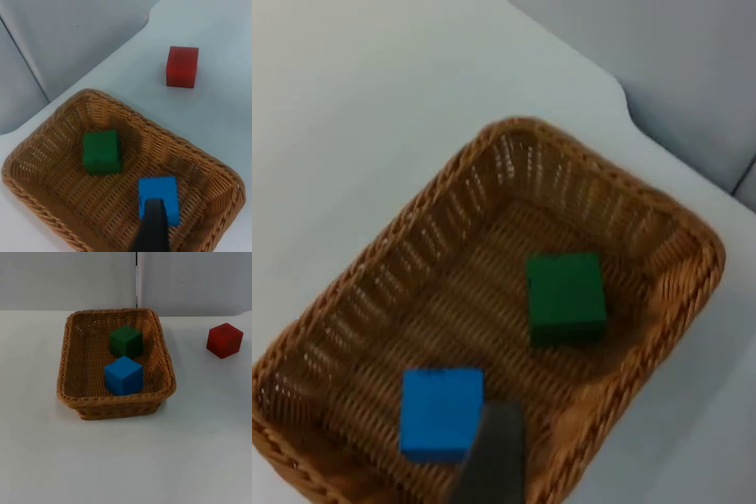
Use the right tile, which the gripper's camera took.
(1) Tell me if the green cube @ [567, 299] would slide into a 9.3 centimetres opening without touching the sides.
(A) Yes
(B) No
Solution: (A) Yes
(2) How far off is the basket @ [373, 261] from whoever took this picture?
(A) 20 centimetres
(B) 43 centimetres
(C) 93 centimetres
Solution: (B) 43 centimetres
